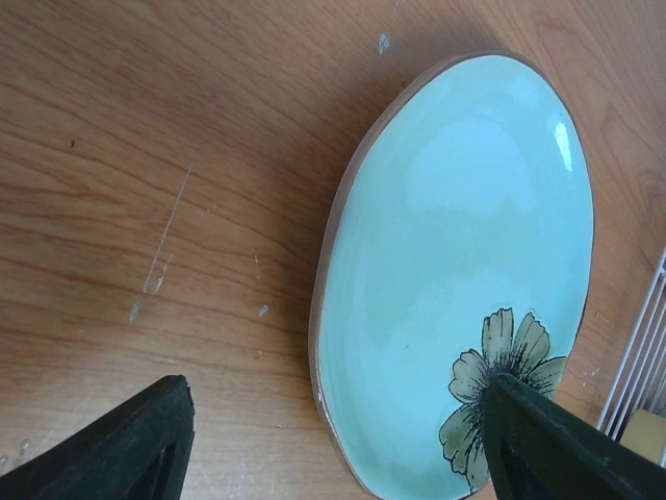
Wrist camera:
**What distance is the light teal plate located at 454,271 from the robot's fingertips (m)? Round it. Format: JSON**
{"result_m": 0.11}

